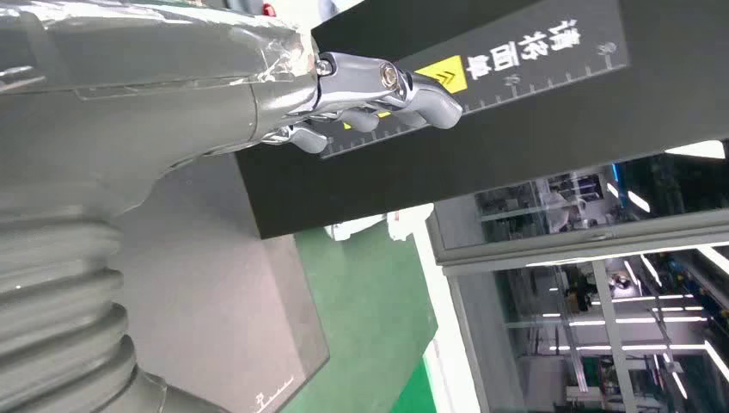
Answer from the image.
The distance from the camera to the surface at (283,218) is 32.6 cm.
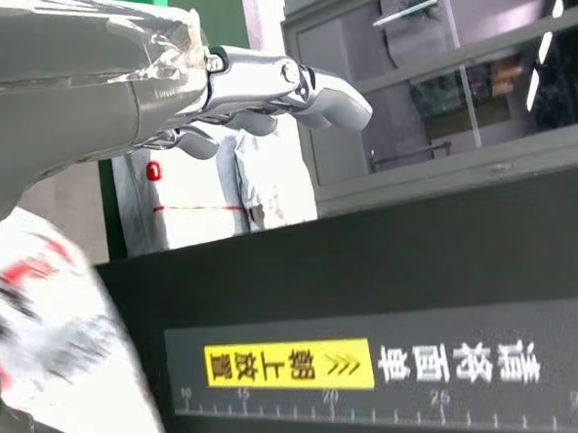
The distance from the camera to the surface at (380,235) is 19.2 cm.
